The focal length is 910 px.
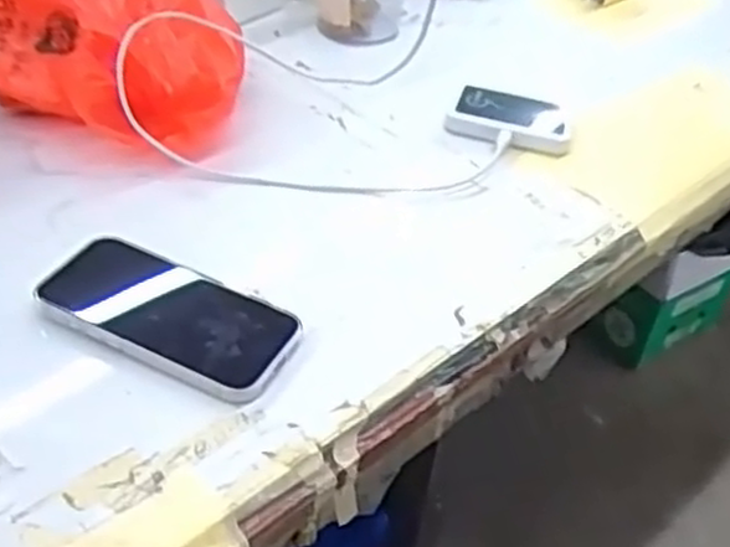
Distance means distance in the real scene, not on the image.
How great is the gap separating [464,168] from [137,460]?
35.9 cm

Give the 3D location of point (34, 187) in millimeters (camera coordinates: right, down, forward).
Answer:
(-227, -59, 626)

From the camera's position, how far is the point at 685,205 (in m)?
0.70

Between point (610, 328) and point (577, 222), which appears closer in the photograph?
point (577, 222)

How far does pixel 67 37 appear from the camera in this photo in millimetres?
679

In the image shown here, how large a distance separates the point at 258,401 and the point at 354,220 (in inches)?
8.12

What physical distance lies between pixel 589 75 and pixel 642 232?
0.35 meters

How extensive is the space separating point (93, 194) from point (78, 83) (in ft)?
0.27

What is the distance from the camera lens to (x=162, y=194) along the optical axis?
63.7 cm

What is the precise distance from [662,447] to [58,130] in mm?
1146

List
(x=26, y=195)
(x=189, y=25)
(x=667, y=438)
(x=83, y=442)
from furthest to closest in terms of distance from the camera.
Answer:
(x=667, y=438) → (x=189, y=25) → (x=26, y=195) → (x=83, y=442)

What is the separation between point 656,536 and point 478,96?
87.2 cm

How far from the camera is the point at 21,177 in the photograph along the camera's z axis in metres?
0.64

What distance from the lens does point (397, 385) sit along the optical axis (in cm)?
52.7

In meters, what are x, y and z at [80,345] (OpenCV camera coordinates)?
(-0.160, 0.040, 0.514)

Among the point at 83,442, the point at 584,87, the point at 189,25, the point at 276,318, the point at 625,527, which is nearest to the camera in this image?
the point at 83,442

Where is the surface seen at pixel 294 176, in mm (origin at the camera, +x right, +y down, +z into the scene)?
(-51, -70, 660)

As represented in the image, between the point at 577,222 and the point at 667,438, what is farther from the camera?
the point at 667,438

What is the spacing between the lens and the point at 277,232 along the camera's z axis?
2.189 feet

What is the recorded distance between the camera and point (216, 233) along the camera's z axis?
26.00 inches

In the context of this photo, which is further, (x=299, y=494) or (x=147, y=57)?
(x=147, y=57)

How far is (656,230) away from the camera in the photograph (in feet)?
2.23

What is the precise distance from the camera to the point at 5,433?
0.46 m
